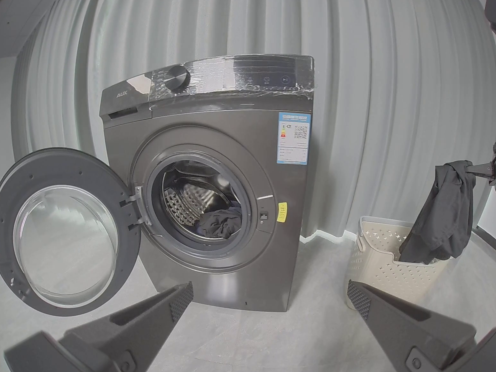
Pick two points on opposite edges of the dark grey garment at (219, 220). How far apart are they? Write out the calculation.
Real span ≈ 9.1 cm
Edge pixels: (219, 209), (219, 237)
Apparent span = 237 - 209 = 28 px
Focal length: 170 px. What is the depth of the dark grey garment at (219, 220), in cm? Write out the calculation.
Distance from the camera = focal length · real span / apparent span = 170 · 9.1 / 28 = 55.2 cm
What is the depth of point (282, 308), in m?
0.589
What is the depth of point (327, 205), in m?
1.074
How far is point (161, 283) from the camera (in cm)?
59.2
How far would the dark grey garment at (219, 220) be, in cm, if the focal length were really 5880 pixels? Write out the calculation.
Distance from the camera = focal length · real span / apparent span = 5880 · 9.1 / 28 = 1911.0 cm
